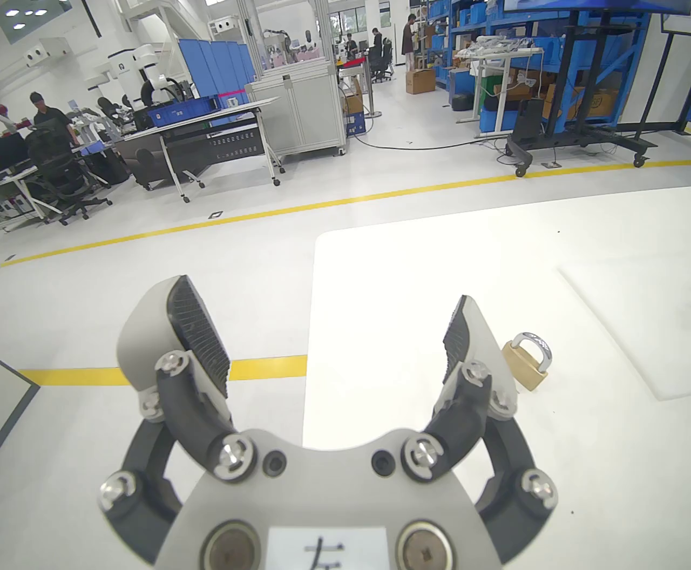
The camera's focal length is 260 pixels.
Distance (the padlock near (x=526, y=364), the spot at (x=86, y=449)): 5.0 ft
depth at the padlock near (x=526, y=364): 0.8 ft
the spot at (x=81, y=192) range from camera: 10.5 ft
the spot at (x=55, y=292) depth estimate: 6.1 ft
depth to the spot at (x=543, y=89): 6.8 ft
3D distance between the spot at (x=309, y=211) and the spot at (x=55, y=292): 6.8 ft
foreground pick, the spot at (x=439, y=343) vs the spot at (x=557, y=263): the spot at (x=439, y=343)
